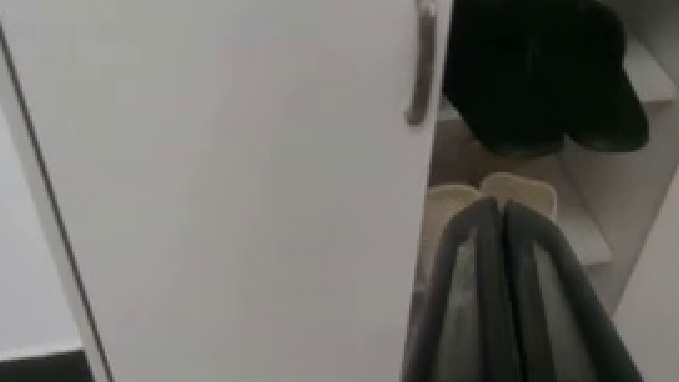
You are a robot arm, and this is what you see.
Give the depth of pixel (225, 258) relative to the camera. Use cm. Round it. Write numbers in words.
fifty-five centimetres
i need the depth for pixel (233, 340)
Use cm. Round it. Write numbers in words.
sixty-one centimetres
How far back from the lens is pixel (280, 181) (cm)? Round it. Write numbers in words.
fifty-one centimetres
